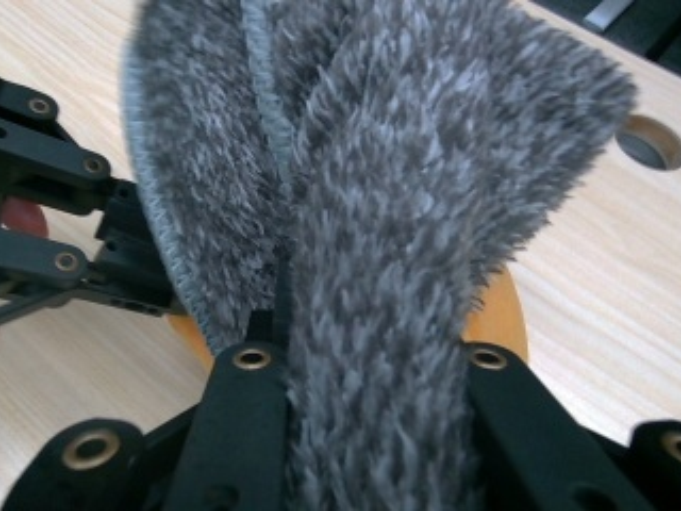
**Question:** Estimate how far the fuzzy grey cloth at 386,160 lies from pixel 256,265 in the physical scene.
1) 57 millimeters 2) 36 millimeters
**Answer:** 2) 36 millimeters

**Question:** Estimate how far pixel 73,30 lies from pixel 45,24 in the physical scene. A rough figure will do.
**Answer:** 20 millimeters

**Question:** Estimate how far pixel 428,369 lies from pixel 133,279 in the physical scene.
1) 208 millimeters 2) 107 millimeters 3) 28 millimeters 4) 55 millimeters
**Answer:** 2) 107 millimeters

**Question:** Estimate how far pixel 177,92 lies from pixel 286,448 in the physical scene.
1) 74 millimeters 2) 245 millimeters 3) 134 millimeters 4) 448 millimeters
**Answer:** 1) 74 millimeters

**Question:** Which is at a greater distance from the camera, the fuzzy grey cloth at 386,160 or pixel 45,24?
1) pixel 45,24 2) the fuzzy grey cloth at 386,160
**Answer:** 1) pixel 45,24

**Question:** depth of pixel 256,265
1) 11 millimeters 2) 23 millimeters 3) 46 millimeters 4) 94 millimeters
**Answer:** 4) 94 millimeters

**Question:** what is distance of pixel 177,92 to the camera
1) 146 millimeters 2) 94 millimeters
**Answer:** 2) 94 millimeters

